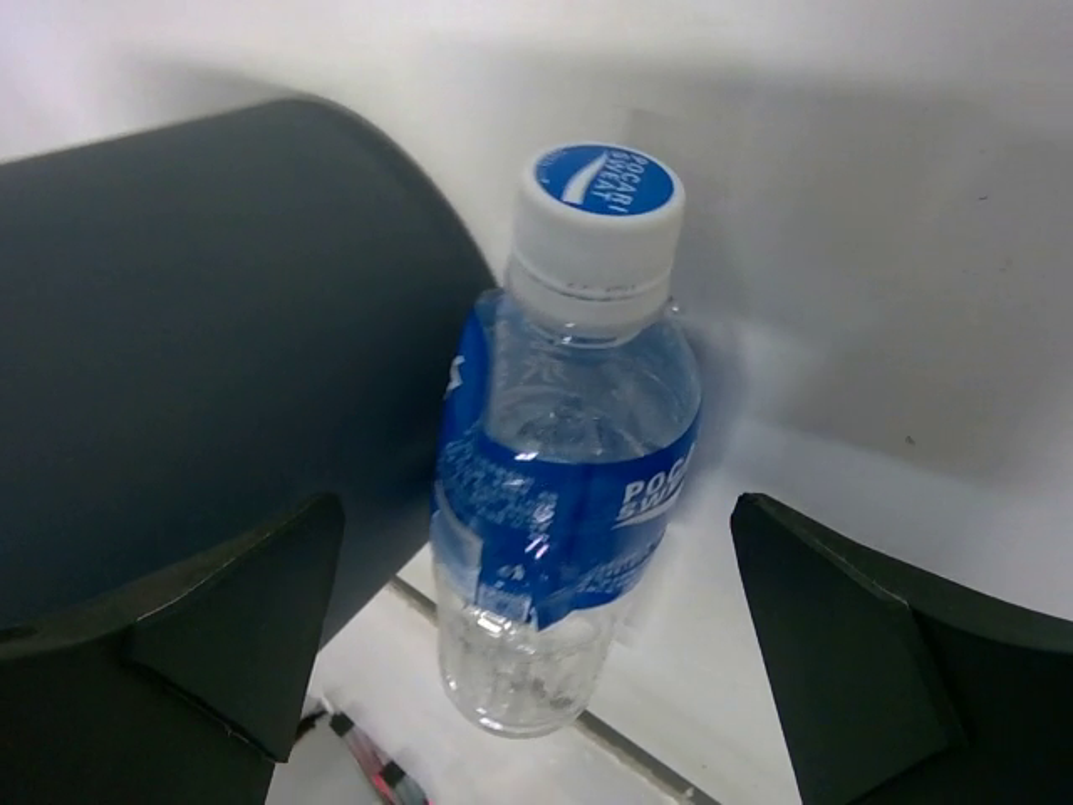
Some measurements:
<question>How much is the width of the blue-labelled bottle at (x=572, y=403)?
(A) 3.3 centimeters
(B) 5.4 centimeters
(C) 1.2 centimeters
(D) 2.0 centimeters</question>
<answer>B</answer>
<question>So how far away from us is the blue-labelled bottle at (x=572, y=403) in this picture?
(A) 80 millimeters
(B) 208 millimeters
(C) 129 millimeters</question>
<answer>C</answer>
